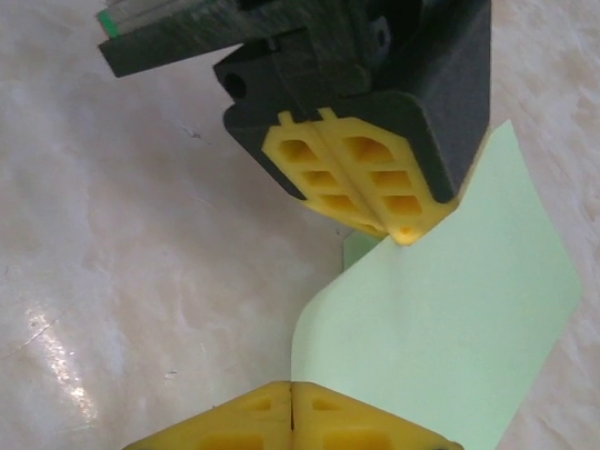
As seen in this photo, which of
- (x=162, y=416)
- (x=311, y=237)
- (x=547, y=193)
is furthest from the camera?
(x=547, y=193)

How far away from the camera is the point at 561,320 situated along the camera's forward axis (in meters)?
0.21

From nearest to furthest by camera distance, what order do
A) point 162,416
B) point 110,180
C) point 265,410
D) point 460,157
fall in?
1. point 265,410
2. point 460,157
3. point 162,416
4. point 110,180

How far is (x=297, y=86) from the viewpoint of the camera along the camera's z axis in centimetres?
8.8

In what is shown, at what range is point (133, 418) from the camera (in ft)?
0.40

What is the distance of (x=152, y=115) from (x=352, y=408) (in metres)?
0.14

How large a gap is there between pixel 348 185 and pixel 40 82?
12.5 cm

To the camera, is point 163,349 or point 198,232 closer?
point 163,349

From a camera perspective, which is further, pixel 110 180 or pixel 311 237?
pixel 311 237

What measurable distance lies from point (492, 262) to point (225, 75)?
0.13m

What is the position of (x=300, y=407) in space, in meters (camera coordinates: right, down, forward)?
(0.000, 0.032, 0.076)

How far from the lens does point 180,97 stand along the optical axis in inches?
7.15

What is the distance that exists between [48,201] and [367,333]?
112 mm

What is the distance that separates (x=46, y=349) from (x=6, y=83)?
9.8 cm

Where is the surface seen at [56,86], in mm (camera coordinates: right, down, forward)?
(-91, -52, 161)

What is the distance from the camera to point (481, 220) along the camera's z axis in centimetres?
17.7

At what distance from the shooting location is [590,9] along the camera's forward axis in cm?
41.3

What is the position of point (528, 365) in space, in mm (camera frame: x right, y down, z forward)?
(97, 60, 186)

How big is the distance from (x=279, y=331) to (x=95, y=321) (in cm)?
6.0

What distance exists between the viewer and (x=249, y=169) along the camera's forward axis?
0.588 ft

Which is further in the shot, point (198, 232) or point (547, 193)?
point (547, 193)

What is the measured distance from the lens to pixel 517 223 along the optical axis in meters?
0.19

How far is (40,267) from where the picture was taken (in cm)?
13.1
